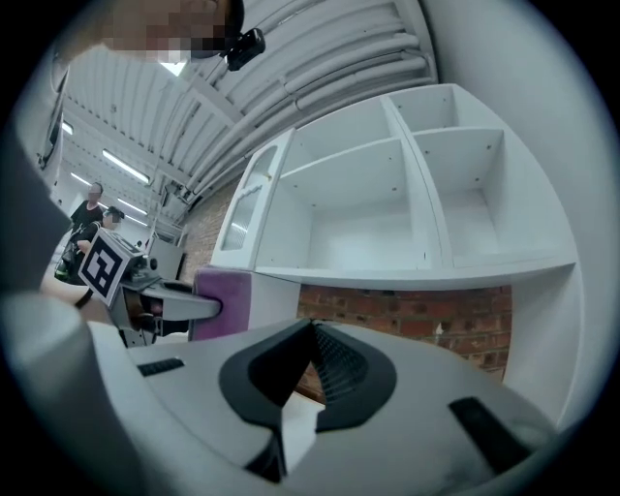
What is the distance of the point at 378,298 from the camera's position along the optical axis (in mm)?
466

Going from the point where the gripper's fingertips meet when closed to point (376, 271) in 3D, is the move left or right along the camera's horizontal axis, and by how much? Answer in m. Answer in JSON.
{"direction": "right", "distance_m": 0.110}

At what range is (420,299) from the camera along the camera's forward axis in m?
0.391

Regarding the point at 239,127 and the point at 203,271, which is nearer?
the point at 203,271

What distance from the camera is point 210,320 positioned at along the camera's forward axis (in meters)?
0.159

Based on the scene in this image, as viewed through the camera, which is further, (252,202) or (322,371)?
(252,202)

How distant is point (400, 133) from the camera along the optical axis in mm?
273

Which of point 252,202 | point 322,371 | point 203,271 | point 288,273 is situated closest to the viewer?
point 322,371

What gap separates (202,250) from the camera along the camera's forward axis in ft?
4.978

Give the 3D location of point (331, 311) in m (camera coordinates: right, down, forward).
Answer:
(0.082, 0.258, 0.535)

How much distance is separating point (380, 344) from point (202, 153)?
2850 millimetres

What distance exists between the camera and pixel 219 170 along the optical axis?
1658 millimetres

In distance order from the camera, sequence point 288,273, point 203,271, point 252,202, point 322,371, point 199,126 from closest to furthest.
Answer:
point 322,371
point 203,271
point 288,273
point 252,202
point 199,126

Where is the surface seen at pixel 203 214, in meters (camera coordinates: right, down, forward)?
(-1.730, -0.493, 2.048)

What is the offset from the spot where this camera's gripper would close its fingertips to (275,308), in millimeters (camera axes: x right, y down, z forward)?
(-101, 144, 319)

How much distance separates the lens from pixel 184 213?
3.116 m

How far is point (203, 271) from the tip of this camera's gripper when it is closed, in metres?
0.150

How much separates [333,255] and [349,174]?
0.286 metres

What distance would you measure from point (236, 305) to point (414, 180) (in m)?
0.380

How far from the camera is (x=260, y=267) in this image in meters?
0.368

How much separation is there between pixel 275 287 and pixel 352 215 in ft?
1.256

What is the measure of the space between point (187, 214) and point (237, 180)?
267.7 centimetres

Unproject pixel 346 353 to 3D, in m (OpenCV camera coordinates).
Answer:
(0.019, 0.057, 0.066)

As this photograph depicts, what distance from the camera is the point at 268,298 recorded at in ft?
1.334

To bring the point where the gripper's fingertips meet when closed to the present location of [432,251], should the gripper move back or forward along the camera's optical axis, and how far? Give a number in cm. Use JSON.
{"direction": "forward", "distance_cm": 7.2}

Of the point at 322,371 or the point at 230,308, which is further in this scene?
the point at 230,308

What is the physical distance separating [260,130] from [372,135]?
3.730ft
